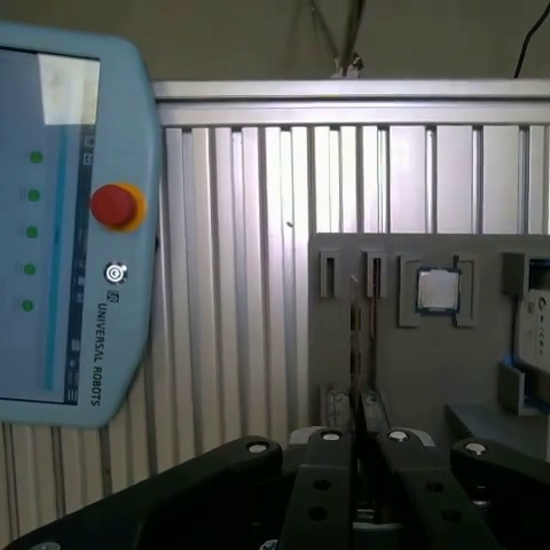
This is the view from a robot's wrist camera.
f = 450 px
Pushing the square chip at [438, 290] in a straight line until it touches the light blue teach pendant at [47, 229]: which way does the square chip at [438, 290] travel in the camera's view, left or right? Left
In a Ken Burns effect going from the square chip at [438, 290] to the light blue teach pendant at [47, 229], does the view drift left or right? Left
